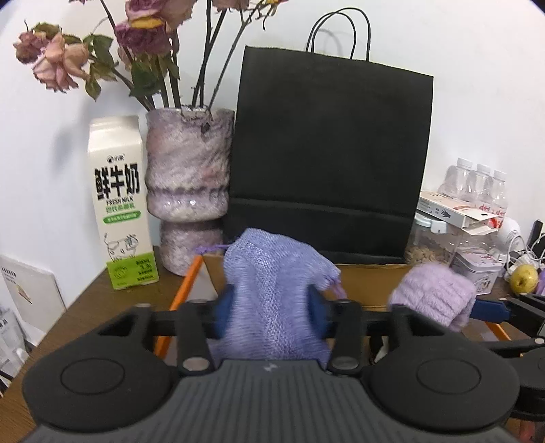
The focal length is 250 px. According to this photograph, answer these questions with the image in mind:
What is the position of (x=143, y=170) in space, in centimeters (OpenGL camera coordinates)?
(-15.8, 7.0, -28.1)

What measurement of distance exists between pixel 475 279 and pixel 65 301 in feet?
3.316

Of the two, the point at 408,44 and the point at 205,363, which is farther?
the point at 408,44

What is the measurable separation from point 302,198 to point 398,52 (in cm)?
32.3

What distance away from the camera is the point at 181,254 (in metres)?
0.348

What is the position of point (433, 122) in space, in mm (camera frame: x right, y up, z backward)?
(295, 191, -369)

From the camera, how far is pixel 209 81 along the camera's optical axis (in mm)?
357

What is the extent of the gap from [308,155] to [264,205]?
83 mm

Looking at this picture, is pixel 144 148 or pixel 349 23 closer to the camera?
pixel 144 148

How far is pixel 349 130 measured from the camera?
0.284m

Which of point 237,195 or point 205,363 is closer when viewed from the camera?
point 205,363

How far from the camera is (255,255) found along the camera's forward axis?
17.1 centimetres

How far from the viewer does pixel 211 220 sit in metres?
0.341

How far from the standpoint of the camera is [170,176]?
291 mm

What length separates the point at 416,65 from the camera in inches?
13.02

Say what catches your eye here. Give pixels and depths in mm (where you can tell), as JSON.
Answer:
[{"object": "brown wooden table", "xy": [78, 306], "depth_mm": 259}, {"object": "plain white wall", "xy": [477, 85]}]

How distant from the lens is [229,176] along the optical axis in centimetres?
32.1

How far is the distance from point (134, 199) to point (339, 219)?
0.264 meters
